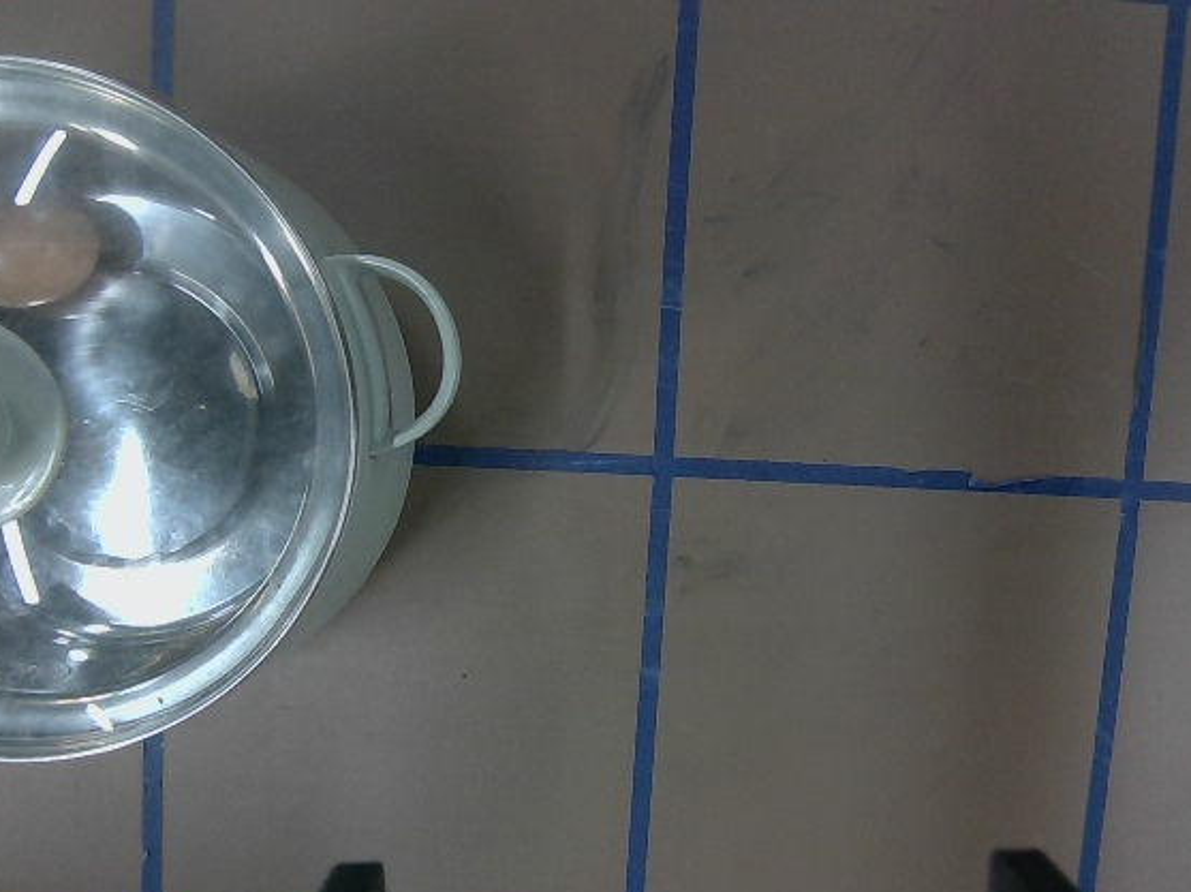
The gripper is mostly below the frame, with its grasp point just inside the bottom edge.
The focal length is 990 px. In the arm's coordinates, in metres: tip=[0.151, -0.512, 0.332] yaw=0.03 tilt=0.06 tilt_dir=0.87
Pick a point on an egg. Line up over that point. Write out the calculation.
Egg: pixel (9, 255)
Going straight down, the gripper lands at: (608, 596)
Gap right in the image ~ -0.243 m
Gap up in the image ~ 0.156 m
Image right, in the arm's axes = (cos(yaw), sin(yaw)) = (cos(0.03), sin(0.03)) = (1.000, 0.030)
Image up, in the arm's axes = (-sin(yaw), cos(yaw)) = (-0.030, 1.000)
Move = gap right * image right + gap up * image up = -0.243 * (1.000, 0.030) + 0.156 * (-0.030, 1.000) = (-0.248, 0.149) m
Goal = tip + move = (0.151, -0.512) + (-0.248, 0.149) = (-0.097, -0.363) m
Distance to move = sqrt((-0.248)**2 + 0.149**2) = 0.289 m
Lined up to begin with (within 0.02 m)? 0.289 >= 0.02, so no
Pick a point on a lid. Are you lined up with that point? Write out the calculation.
Lid: pixel (137, 401)
Going straight down, the gripper lands at: (608, 596)
Gap right in the image ~ -0.206 m
Gap up in the image ~ 0.098 m
Image right, in the arm's axes = (cos(yaw), sin(yaw)) = (cos(0.03), sin(0.03)) = (1.000, 0.030)
Image up, in the arm's axes = (-sin(yaw), cos(yaw)) = (-0.030, 1.000)
Move = gap right * image right + gap up * image up = -0.206 * (1.000, 0.030) + 0.098 * (-0.030, 1.000) = (-0.209, 0.092) m
Goal = tip + move = (0.151, -0.512) + (-0.209, 0.092) = (-0.058, -0.420) m
Distance to move = sqrt((-0.209)**2 + 0.092**2) = 0.228 m
Lined up (within 0.02 m)? 0.228 >= 0.02, so no
